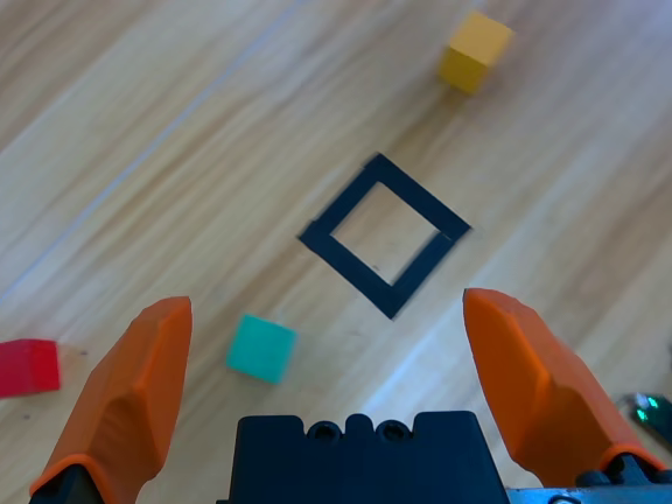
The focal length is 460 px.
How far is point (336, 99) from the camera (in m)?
0.401
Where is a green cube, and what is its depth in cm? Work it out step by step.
Pixel: (260, 348)
Edge pixels: (233, 338), (288, 359)
Apparent size = sqrt((288 - 233)^2 + (359 - 338)^2) = 59 px
Physical size ≈ 4.2 cm
Distance = focal length * physical size / apparent size = 460 * 4.2 / 59 = 32.7 cm
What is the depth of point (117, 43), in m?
0.427
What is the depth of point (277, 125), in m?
0.400
